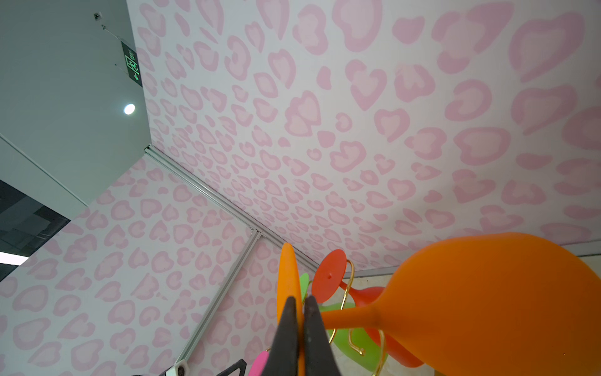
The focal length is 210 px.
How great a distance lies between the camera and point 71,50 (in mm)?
1429

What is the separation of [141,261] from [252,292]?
0.42 meters

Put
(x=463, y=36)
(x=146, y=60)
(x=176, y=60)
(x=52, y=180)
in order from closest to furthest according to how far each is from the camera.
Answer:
(x=463, y=36)
(x=176, y=60)
(x=146, y=60)
(x=52, y=180)

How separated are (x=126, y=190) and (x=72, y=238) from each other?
20.5 centimetres

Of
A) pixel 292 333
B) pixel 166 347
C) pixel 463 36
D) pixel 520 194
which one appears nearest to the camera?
pixel 292 333

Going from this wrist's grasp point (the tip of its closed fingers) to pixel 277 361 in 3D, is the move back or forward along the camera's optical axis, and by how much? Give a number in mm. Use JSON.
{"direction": "back", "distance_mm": 34}

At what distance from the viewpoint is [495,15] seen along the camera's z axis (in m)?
0.24

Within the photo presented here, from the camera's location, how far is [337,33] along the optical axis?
1.056 ft

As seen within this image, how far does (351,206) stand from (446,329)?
49.3cm

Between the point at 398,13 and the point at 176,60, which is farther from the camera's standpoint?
the point at 176,60

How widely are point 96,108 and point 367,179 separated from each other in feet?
7.89

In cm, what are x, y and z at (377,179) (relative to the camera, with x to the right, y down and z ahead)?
(18.2, -2.0, 48.2)

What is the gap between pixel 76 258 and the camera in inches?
26.84

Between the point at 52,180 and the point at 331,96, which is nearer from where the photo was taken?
the point at 331,96

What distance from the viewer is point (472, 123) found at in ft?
1.05

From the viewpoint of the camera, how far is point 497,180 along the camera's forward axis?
1.183 ft

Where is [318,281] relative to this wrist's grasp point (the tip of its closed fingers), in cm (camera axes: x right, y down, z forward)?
(3.0, 7.9, 22.1)

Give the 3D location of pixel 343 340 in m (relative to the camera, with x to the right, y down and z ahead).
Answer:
(0.075, 0.234, 0.347)

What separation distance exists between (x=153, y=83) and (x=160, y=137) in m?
0.24

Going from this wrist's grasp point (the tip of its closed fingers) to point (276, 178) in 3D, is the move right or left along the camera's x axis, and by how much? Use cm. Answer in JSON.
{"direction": "left", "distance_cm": 6.7}

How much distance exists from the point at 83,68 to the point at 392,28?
2.22 m

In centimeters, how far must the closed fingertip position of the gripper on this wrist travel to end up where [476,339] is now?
8.6

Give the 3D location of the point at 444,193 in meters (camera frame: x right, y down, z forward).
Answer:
(0.296, 0.009, 0.425)

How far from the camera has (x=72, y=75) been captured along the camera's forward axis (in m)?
1.51

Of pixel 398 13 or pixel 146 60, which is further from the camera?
pixel 146 60

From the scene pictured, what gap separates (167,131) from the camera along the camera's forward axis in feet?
2.46

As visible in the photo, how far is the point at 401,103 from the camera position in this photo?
34.8cm
